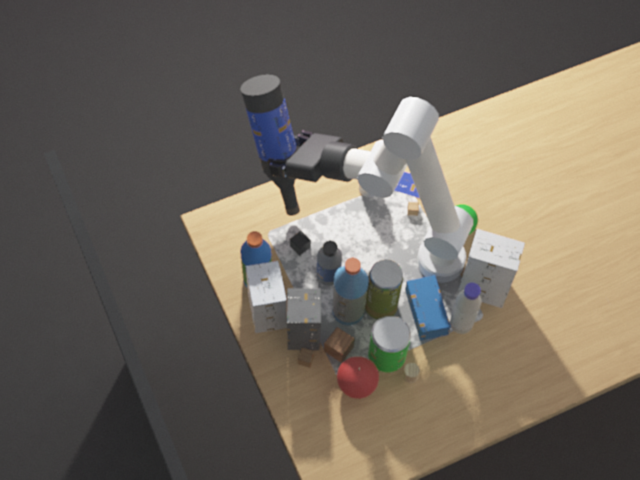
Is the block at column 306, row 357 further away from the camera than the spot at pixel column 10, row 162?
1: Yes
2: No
2
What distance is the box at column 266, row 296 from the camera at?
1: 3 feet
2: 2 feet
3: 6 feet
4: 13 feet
3
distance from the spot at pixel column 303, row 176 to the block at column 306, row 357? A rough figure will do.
1 foot.
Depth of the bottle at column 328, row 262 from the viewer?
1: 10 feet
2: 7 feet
2
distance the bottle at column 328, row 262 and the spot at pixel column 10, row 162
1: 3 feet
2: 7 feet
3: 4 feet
3
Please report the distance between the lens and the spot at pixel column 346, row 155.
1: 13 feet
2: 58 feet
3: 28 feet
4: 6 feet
4
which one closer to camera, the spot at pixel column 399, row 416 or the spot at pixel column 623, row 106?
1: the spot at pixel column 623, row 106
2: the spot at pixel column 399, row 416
2
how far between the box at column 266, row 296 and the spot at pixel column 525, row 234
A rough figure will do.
2 feet.
